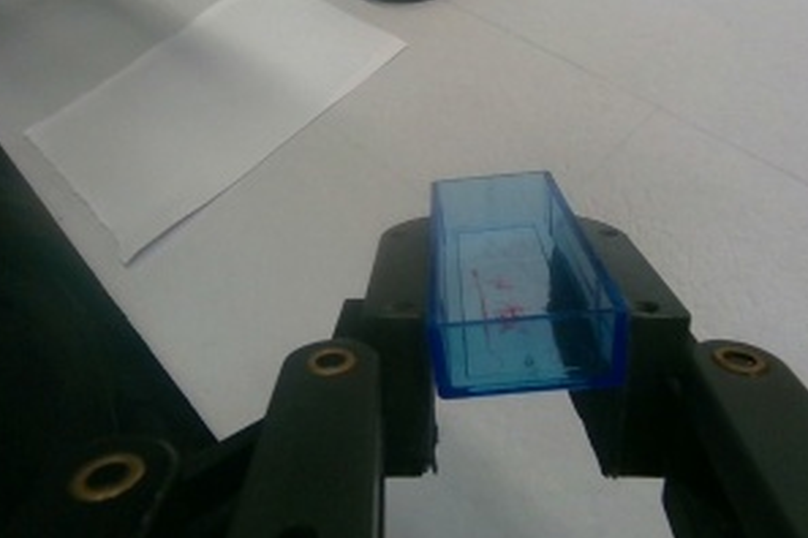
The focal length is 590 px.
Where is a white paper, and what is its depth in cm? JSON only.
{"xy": [150, 145], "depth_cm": 26.1}
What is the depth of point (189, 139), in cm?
26.0
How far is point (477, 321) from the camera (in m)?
0.075
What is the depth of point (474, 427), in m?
0.176
